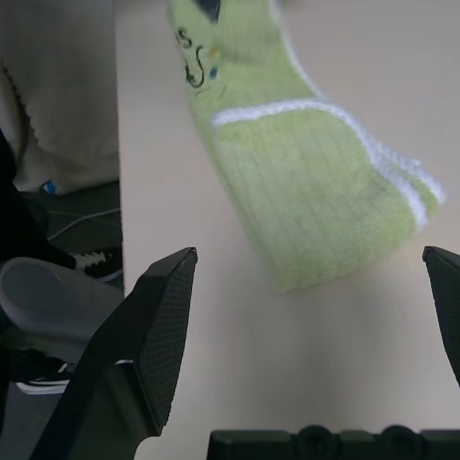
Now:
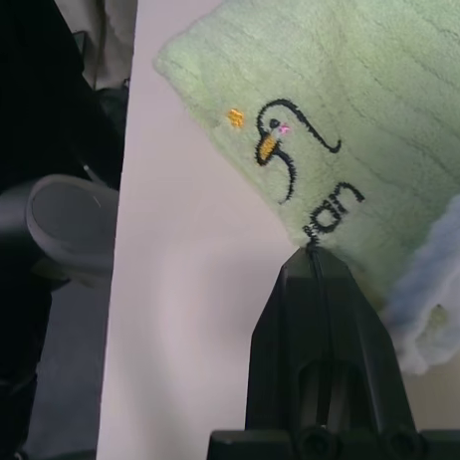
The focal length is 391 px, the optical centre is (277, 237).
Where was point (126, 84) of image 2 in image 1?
[45, 188]
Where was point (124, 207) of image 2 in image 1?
[133, 247]
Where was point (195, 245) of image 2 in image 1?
hidden
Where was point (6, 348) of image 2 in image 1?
out of view
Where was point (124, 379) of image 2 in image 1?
hidden
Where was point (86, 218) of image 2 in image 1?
[48, 292]
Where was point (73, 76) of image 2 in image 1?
[9, 179]
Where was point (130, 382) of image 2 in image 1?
hidden
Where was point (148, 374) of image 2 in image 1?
hidden
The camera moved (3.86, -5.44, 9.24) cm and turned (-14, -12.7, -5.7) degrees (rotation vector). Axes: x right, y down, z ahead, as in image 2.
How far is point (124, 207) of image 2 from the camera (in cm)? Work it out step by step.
Same point in image 1: (133, 247)
Lens distortion: small
With the camera's turn undone = (133, 247) rotated by (14, 12.7, 5.7) degrees = (228, 142)
Shift in x = 228 − 124 = 104 px
Pixels from centre = 228 − 277 = -49 px
Depth = (focal length × move right − pixels from centre × move ahead) / shift = (391 × 3.86 − (-49) × 9.24) / 104 = (1509.26 − (-452.76)) / 104 = 1962.02 / 104 = 18.9 cm
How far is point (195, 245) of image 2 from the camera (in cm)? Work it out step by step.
Same point in image 1: hidden, so can't triangulate
Depth by eye ≈ 17.3 cm
